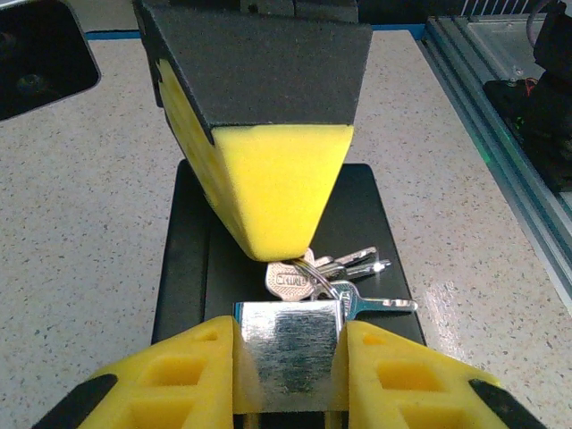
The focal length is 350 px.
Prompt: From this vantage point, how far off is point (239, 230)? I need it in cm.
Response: That's 9.2 cm.

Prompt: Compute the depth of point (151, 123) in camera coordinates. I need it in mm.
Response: 447 mm.

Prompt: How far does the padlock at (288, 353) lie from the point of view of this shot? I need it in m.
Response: 0.084 m.

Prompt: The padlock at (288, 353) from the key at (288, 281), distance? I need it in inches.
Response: Looks like 0.8 in.

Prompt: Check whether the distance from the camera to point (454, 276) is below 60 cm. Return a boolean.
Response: true

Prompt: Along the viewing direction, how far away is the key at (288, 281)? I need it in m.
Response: About 0.099 m from the camera.

